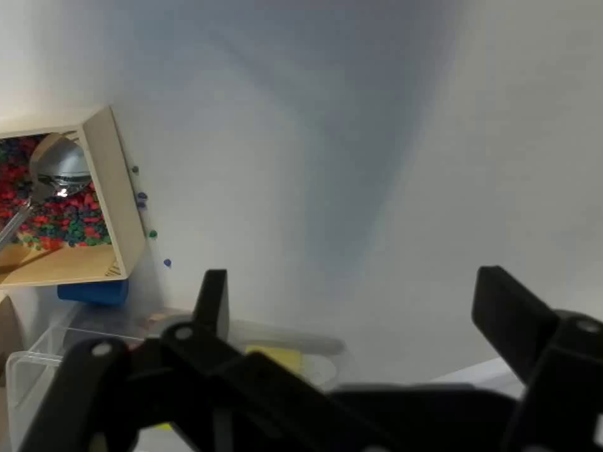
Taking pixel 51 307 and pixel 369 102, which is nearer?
pixel 369 102

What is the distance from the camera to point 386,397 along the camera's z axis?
0.096 meters

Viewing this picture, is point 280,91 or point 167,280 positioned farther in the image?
point 167,280

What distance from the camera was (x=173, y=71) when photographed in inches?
14.14

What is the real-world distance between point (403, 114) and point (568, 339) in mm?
295

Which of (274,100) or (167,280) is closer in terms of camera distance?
(274,100)

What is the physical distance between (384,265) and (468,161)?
12.5cm

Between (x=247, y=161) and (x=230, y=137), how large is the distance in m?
0.026

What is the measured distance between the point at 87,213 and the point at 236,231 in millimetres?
137

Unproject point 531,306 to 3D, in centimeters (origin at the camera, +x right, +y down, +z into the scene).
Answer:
(6.3, 2.2, 13.3)

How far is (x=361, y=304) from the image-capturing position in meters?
0.487

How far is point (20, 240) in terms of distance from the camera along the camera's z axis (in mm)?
413

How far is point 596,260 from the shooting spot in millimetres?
466

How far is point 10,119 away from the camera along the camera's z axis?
0.363 meters

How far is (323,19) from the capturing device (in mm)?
344

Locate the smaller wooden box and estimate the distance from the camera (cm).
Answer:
[114,188], 36.3 cm

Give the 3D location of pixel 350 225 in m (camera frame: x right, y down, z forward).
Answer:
(0.045, -0.001, 0.438)

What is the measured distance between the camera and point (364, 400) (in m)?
0.094
